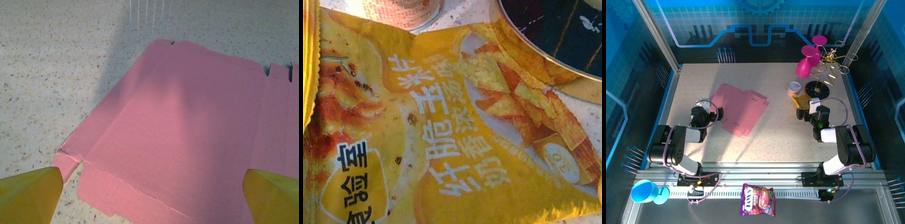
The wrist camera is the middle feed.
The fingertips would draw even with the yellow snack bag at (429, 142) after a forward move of 3.3 centimeters.
